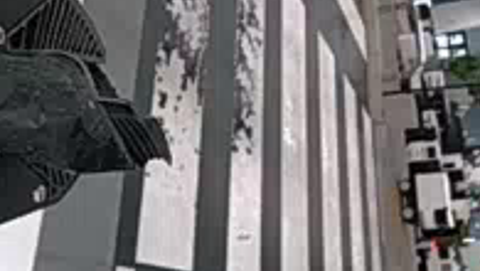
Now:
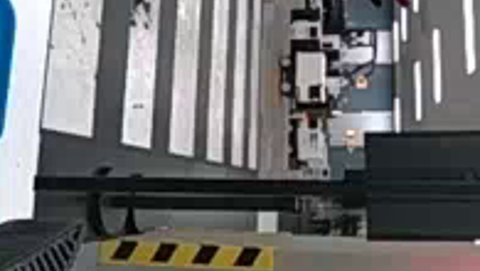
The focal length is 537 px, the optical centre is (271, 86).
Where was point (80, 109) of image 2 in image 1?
[179, 241]
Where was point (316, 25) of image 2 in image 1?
[433, 145]
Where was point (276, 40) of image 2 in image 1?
[392, 163]
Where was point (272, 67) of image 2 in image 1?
[390, 192]
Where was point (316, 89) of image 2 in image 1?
[442, 214]
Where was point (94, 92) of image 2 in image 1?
[195, 222]
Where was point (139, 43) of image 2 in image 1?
[241, 169]
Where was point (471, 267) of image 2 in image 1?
out of view
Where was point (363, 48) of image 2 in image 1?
out of view
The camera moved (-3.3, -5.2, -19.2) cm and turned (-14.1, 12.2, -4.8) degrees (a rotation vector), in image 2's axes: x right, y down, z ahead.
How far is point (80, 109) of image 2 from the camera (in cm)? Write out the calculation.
Same point in image 1: (179, 241)
Lens distortion: small
Without the rotation = (179, 241) rotated by (14.1, -12.2, 4.8) degrees = (53, 96)
Disparity in x = 53 - 80 = -27 px
Pixels from centre = 53 - 271 = -218 px
Depth = (focal length * move right - pixels from centre * move ahead) / disparity = (537 * (-3.3) - (-218) * (-19.2)) / (-27) = (-1772.1 - 4185.6) / (-27) = -5957.7 / (-27) = 220.7 cm
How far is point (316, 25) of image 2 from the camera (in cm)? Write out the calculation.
Same point in image 1: (433, 145)
Lens distortion: small
Without the rotation = (433, 145) rotated by (14.1, -12.2, 4.8) degrees = (314, 20)
Disparity in y = 20 - 25 = -5 px, too small to triangulate
Depth by eye ~ 903.3 cm
